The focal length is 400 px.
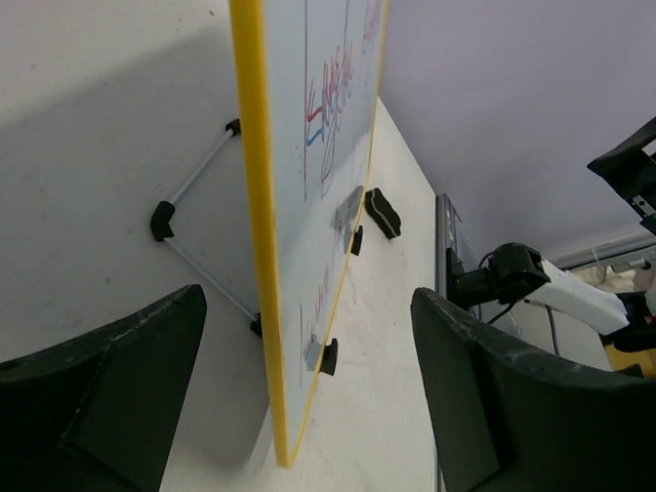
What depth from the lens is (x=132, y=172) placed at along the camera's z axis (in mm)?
244

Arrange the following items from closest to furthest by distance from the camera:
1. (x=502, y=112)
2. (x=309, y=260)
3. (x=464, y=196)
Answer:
(x=309, y=260) → (x=502, y=112) → (x=464, y=196)

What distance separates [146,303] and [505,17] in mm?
777

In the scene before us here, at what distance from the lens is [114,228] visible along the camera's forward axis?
220mm

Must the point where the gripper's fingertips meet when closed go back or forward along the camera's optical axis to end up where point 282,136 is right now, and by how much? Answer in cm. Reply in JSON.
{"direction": "back", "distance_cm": 3.8}

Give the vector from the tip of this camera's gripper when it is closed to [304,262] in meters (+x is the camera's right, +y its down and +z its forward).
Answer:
(-0.001, -0.011, 0.026)

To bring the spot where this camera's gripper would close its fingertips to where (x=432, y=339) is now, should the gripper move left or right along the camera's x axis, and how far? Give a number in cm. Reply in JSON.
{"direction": "right", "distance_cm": 3.8}

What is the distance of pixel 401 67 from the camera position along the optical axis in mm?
781

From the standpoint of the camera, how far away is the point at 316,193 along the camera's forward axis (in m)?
0.175

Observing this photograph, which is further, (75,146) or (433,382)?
(75,146)

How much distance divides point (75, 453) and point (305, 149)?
109 mm

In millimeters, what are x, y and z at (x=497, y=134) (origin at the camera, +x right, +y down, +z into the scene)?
(369, -240, 833)

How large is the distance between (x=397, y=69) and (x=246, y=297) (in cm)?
66.1

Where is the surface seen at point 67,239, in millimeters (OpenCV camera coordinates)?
(-125, -5, 197)

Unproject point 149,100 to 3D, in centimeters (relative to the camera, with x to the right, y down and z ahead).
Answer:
(-11.8, -10.2, 27.5)

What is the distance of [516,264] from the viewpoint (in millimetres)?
650

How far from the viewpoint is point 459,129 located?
0.840m

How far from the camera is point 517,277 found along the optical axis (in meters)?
0.647

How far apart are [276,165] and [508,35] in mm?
790

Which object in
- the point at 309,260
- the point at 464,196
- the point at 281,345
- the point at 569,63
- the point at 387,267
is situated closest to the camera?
the point at 281,345

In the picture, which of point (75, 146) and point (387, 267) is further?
point (387, 267)

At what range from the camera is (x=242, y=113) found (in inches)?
3.79

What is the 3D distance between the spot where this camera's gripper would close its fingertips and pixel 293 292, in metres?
0.014

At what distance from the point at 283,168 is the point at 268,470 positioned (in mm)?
210

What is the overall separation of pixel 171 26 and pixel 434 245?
55.5 cm

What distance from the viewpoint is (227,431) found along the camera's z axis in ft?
0.772
